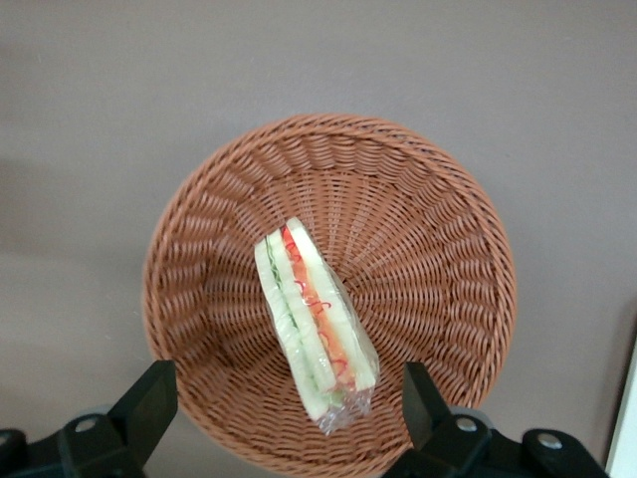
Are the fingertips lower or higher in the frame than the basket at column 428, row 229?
lower
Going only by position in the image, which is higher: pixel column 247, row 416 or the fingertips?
the fingertips
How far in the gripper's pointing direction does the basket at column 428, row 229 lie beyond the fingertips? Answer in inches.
~7.3 inches
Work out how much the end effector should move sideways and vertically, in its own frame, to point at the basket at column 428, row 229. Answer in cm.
right 10.8 centimetres / up 3.5 centimetres
